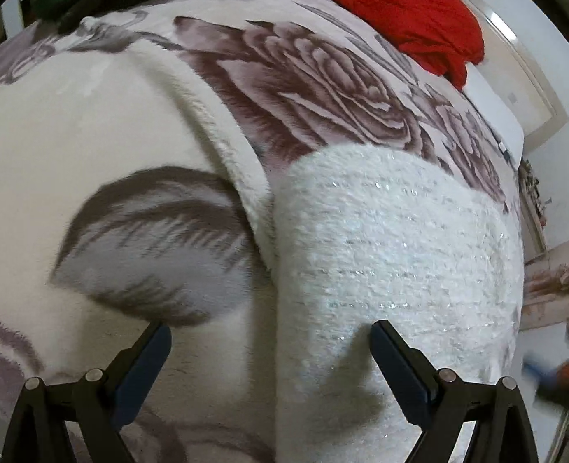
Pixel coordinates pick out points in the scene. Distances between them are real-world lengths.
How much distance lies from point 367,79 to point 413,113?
0.13 metres

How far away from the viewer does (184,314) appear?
0.544 feet

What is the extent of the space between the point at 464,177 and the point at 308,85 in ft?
1.34

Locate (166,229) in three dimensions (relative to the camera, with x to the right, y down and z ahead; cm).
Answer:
(-9.0, -0.3, 17.9)

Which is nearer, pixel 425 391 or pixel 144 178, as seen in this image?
pixel 425 391

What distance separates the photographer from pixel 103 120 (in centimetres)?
17.7

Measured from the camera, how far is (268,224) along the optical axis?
0.660 ft

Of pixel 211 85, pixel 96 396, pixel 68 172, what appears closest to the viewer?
pixel 96 396

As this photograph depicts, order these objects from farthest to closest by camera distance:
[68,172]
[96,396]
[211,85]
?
[211,85] → [68,172] → [96,396]

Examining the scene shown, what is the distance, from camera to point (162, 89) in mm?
210

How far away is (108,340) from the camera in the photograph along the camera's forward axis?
0.441 feet

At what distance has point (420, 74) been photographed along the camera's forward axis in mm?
613

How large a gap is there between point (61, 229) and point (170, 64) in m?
0.20

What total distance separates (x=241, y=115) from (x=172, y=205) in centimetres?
12.5

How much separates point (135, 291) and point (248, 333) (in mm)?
91

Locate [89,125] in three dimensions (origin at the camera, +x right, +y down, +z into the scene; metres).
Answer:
(-0.180, -0.105, 0.170)

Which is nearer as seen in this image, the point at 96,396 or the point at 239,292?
the point at 96,396

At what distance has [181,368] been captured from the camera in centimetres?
15.1

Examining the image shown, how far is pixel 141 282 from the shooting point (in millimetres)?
159

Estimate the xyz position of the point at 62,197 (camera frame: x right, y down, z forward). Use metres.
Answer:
(-0.179, -0.032, 0.145)

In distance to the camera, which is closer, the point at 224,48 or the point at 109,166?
the point at 109,166

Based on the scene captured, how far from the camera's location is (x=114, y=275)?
0.15 metres

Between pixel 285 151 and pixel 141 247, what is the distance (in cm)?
16.6
